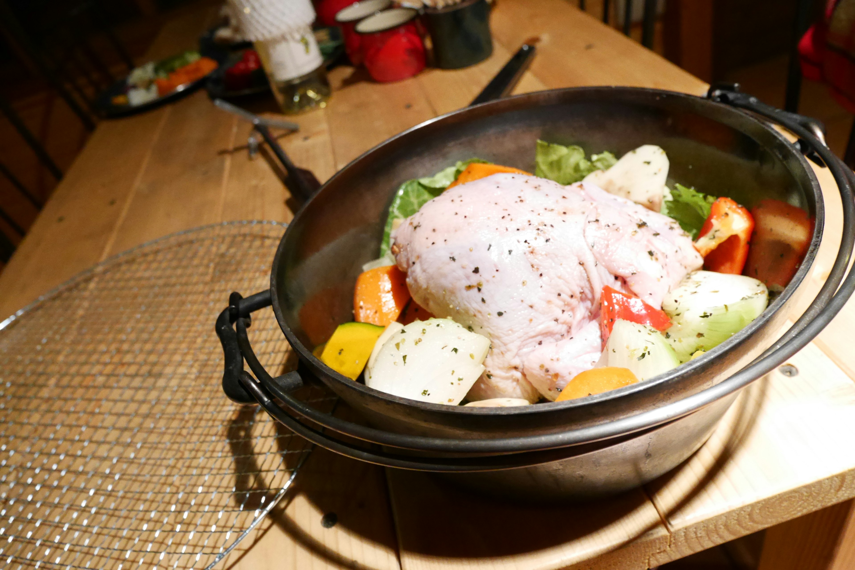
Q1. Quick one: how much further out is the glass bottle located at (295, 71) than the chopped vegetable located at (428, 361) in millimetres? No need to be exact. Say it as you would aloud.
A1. four hundred forty millimetres

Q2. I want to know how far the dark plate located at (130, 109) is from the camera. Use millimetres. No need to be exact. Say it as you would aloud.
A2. one thousand eleven millimetres

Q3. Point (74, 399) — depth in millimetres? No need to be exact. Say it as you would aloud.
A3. five hundred six millimetres

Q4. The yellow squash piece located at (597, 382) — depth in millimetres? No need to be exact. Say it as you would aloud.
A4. three hundred thirty-four millimetres

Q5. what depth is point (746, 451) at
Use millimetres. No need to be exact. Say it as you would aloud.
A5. three hundred sixty-two millimetres

